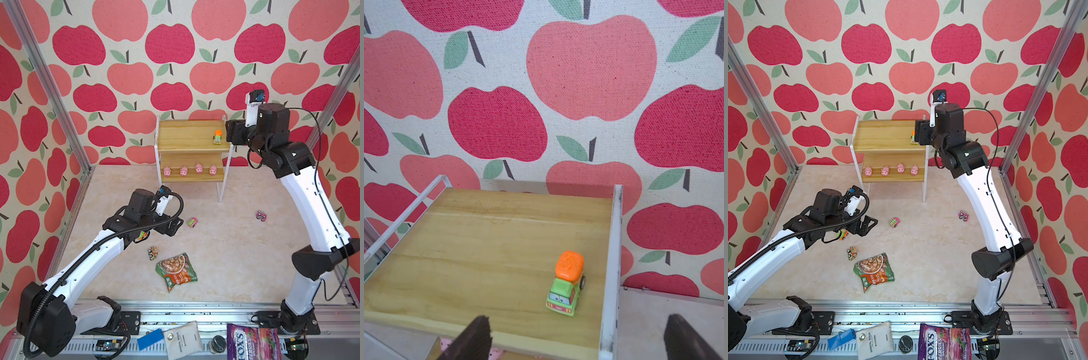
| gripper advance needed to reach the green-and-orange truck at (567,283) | 10.6 cm |
